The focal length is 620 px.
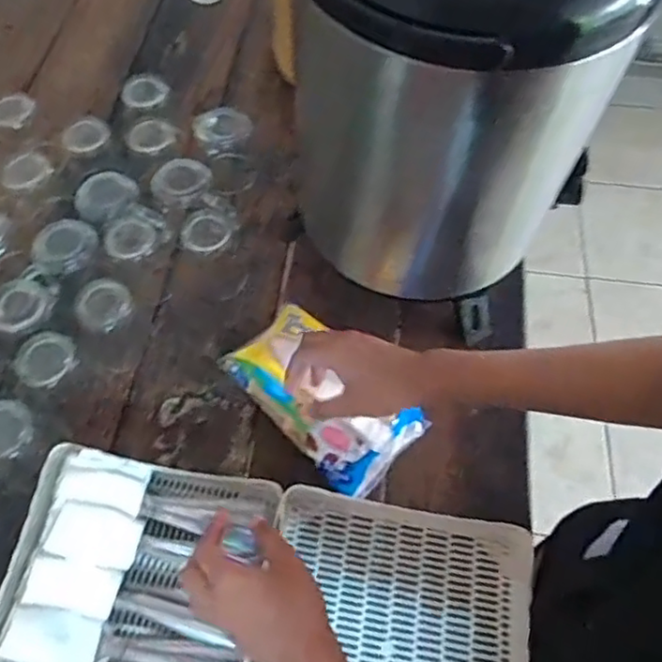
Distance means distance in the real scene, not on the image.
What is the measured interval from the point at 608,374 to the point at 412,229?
0.638ft

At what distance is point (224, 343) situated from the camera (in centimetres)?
68.2

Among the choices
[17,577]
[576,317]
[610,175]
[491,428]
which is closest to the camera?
[17,577]

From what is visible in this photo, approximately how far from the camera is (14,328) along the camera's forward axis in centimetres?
57.6

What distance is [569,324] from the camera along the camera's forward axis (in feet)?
4.875

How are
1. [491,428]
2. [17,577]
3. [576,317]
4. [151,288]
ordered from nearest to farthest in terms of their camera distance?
[17,577] → [491,428] → [151,288] → [576,317]

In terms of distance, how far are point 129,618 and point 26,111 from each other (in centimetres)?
54.9

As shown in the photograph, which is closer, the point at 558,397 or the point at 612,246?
the point at 558,397

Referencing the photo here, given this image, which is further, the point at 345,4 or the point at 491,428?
the point at 491,428

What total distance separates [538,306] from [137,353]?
107.4cm

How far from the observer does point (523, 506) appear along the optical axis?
597 mm

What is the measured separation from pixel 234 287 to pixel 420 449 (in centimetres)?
26.9

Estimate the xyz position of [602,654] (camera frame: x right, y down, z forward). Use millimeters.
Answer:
(124, 146, 315)

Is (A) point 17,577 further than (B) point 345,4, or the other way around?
(A) point 17,577

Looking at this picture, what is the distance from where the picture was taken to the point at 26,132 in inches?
29.19

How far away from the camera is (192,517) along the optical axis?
574mm

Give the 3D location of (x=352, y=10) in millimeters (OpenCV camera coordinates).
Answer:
(12, -186, 341)

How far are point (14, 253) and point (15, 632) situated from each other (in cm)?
40.6

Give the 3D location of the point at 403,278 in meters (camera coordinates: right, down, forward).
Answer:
(0.068, -0.053, 0.591)

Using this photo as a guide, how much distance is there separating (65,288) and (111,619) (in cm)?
31.5

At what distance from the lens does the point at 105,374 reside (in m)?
0.654

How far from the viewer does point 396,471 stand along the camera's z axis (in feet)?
2.029

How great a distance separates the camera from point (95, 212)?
637 mm
